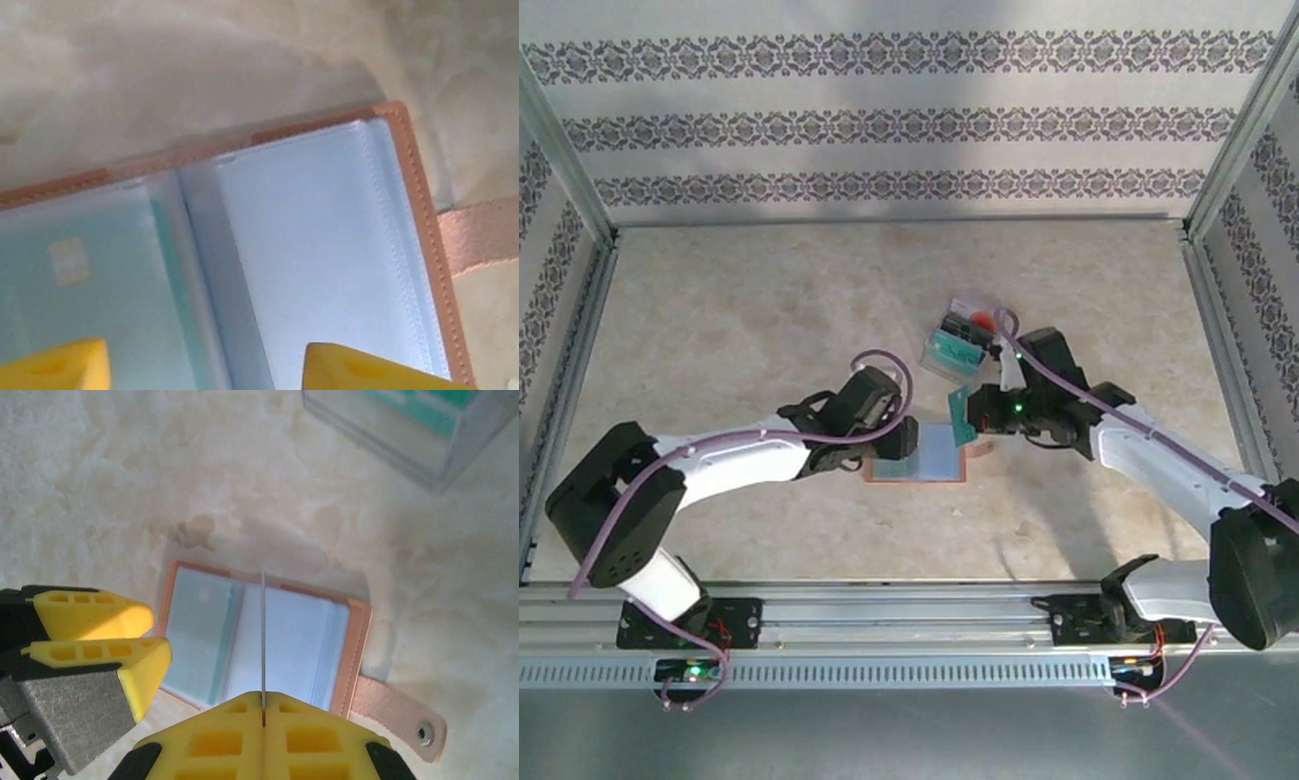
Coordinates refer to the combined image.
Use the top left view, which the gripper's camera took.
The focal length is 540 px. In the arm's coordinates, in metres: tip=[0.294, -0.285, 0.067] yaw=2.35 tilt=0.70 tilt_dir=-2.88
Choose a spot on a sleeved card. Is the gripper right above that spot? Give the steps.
Sleeved card: pixel (48, 292)
Going straight down, the gripper lands at: (137, 330)
Offset right in the picture ≈ -0.021 m
Offset up in the picture ≈ 0.010 m
Picture right, in the arm's axes = (cos(yaw), sin(yaw)) = (cos(2.35), sin(2.35)) = (-0.703, 0.711)
Picture up, in the arm's axes = (-sin(yaw), cos(yaw)) = (-0.711, -0.703)
Move = offset right · picture right + offset up · picture up = -0.021 · (-0.703, 0.711) + 0.010 · (-0.711, -0.703) = (0.008, -0.022) m
New position = tip + move = (0.294, -0.285) + (0.008, -0.022) = (0.302, -0.307) m
Length of the move = √(0.008² + (-0.022)²) = 0.023 m
Lined up (within 0.02 m)? 0.023 ≥ 0.02, so no
